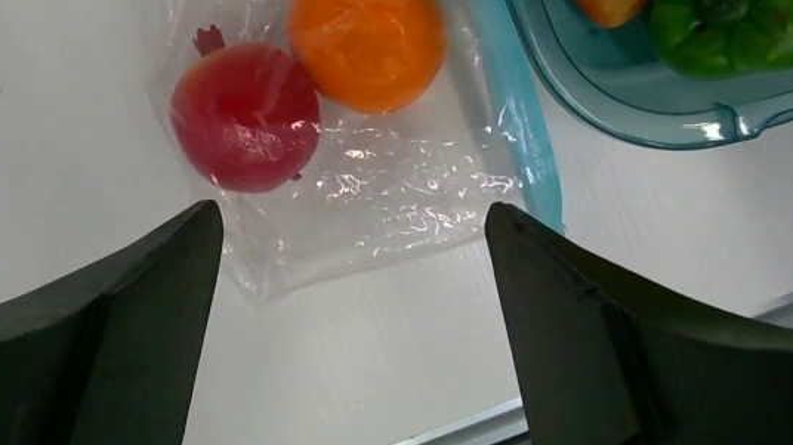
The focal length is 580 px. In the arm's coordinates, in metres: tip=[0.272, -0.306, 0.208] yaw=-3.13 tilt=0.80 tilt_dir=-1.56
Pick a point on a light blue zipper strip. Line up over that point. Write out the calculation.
Light blue zipper strip: pixel (514, 89)
Going straight down, the gripper lands at: (358, 155)
Gap right in the image ≈ 0.067 m
Gap up in the image ≈ 0.038 m
Image right, in the arm's axes = (cos(yaw), sin(yaw)) = (cos(-3.13), sin(-3.13)) = (-1.000, -0.012)
Image up, in the arm's axes = (-sin(yaw), cos(yaw)) = (0.012, -1.000)
Move = gap right × image right + gap up × image up = 0.067 × (-1.000, -0.012) + 0.038 × (0.012, -1.000) = (-0.067, -0.039) m
New position = tip + move = (0.272, -0.306) + (-0.067, -0.039) = (0.205, -0.345) m
Length of the move = √((-0.067)² + (-0.039)²) = 0.078 m
Lined up already (within 0.02 m)? 0.078 ≥ 0.02, so no
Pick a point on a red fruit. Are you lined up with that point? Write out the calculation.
Red fruit: pixel (243, 107)
Going straight down, the gripper lands at: (358, 155)
Gap right in the image ≈ -0.054 m
Gap up in the image ≈ 0.028 m
Image right, in the arm's axes = (cos(yaw), sin(yaw)) = (cos(-3.13), sin(-3.13)) = (-1.000, -0.012)
Image up, in the arm's axes = (-sin(yaw), cos(yaw)) = (0.012, -1.000)
Move = gap right × image right + gap up × image up = -0.054 × (-1.000, -0.012) + 0.028 × (0.012, -1.000) = (0.054, -0.027) m
New position = tip + move = (0.272, -0.306) + (0.054, -0.027) = (0.326, -0.333) m
Length of the move = √(0.054² + (-0.027)²) = 0.060 m
Lined up (within 0.02 m)? 0.060 ≥ 0.02, so no
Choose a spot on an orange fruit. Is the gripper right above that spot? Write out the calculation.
Orange fruit: pixel (366, 18)
Going straight down, the gripper lands at: (358, 155)
Gap right in the image ≈ 0.002 m
Gap up in the image ≈ 0.071 m
Image right, in the arm's axes = (cos(yaw), sin(yaw)) = (cos(-3.13), sin(-3.13)) = (-1.000, -0.012)
Image up, in the arm's axes = (-sin(yaw), cos(yaw)) = (0.012, -1.000)
Move = gap right × image right + gap up × image up = 0.002 × (-1.000, -0.012) + 0.071 × (0.012, -1.000) = (-0.001, -0.071) m
New position = tip + move = (0.272, -0.306) + (-0.001, -0.071) = (0.271, -0.377) m
Length of the move = √((-0.001)² + (-0.071)²) = 0.071 m
Lined up (within 0.02 m)? 0.071 ≥ 0.02, so no
